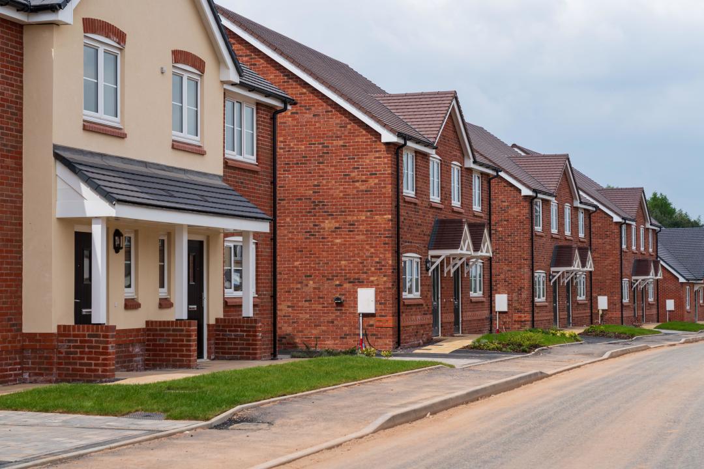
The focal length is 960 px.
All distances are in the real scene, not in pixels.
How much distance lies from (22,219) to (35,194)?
444 millimetres

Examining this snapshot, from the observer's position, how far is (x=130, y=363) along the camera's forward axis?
1716 cm

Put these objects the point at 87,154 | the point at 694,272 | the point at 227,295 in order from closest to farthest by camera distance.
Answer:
the point at 87,154 < the point at 227,295 < the point at 694,272

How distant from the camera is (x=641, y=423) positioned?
1226 cm

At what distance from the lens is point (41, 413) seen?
1198 centimetres

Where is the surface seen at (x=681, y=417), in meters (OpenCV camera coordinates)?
(4.43, 2.46, 12.91)

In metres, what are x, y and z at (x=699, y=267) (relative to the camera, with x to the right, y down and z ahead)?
(24.62, 2.34, 68.12)

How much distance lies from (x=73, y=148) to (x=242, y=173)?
6.02m

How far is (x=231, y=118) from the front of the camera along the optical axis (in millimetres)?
21234

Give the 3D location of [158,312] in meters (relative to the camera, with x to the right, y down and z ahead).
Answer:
(-3.64, 1.47, 18.11)

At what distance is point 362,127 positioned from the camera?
25.9 meters

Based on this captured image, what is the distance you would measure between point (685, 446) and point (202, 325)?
1171 cm

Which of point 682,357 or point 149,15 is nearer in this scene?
point 149,15

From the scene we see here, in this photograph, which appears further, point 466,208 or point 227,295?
point 466,208

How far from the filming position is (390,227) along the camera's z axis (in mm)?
25578

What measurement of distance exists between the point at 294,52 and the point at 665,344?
1587 cm

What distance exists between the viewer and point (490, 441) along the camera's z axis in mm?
10797

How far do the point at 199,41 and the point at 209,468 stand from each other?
12265 millimetres

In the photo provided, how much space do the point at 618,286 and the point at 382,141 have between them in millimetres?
29993

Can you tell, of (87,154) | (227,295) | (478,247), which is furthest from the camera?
(478,247)

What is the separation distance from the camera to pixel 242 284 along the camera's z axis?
20.4m

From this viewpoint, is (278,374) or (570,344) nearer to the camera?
(278,374)

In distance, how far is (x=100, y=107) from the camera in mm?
16469
